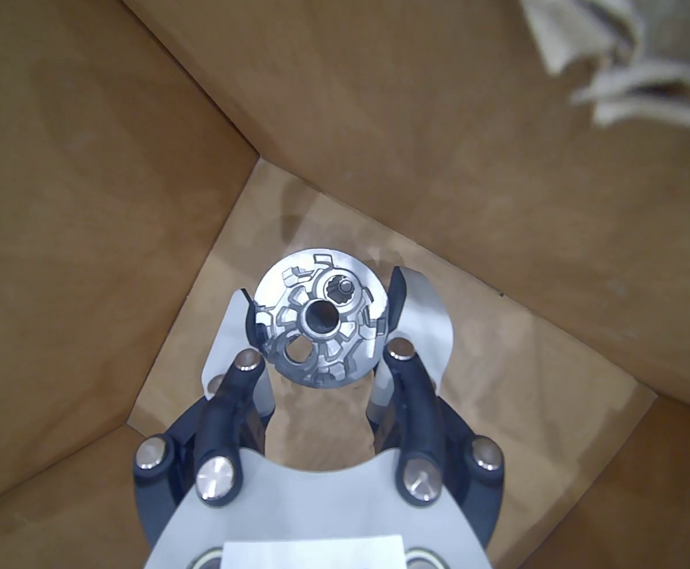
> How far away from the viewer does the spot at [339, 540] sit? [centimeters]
5.6 centimeters
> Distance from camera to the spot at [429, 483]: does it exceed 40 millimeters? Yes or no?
yes
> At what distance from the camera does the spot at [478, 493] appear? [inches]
2.6 inches
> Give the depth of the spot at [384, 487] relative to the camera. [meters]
0.063 meters
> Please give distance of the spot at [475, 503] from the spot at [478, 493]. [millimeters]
2 millimeters
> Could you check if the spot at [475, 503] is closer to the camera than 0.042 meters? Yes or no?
no
